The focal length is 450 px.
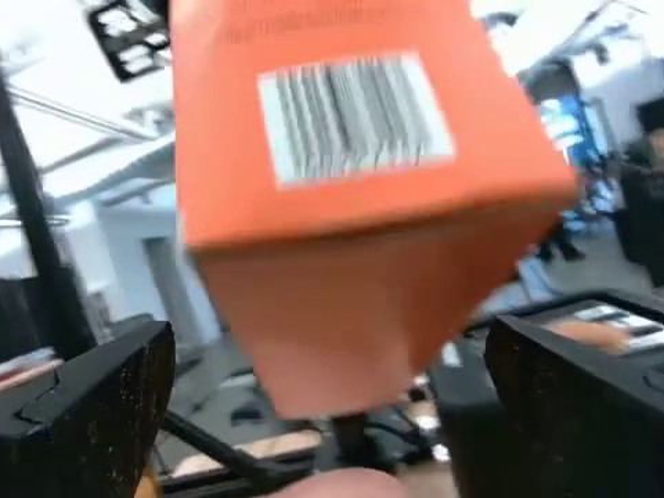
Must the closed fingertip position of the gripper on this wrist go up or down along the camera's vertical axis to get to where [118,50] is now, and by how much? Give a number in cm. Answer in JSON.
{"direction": "up", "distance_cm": 17.5}

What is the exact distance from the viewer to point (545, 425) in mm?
91

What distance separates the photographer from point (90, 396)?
0.069m

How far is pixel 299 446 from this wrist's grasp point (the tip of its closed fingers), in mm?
700

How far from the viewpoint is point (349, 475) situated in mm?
571

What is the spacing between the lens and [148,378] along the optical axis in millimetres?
90

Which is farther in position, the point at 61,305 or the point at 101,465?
the point at 61,305

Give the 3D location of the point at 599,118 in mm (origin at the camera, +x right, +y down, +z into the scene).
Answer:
(2561, -1258, 4531)

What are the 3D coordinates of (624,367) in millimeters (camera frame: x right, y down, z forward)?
(50, 20, 81)

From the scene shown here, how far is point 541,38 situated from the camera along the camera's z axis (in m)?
4.451

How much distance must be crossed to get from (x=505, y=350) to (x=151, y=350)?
0.257 feet

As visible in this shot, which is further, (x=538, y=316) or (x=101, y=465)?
(x=538, y=316)

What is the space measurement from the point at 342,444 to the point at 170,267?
4.860m

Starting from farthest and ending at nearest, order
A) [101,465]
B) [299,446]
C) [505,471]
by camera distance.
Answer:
[299,446] > [505,471] > [101,465]

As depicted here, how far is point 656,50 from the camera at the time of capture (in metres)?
4.289

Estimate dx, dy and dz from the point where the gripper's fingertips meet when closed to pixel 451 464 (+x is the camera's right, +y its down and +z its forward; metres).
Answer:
(0.093, 0.151, 0.253)

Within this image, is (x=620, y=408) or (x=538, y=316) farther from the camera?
(x=538, y=316)

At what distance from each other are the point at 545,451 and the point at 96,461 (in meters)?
0.084

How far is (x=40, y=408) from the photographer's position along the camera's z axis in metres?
0.058

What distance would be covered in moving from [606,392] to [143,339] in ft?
0.276

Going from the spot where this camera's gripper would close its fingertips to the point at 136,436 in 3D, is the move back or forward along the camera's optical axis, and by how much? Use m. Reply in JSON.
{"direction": "back", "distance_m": 0.023}

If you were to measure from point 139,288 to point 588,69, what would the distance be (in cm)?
511.1

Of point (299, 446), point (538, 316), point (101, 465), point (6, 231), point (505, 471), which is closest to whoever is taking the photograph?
point (101, 465)

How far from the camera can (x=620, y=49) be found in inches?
174.29

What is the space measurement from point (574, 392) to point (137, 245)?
5318 mm

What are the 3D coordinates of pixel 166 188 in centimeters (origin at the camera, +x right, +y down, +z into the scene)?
(-194.9, -70.8, 514.8)

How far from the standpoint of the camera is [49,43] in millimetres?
2929
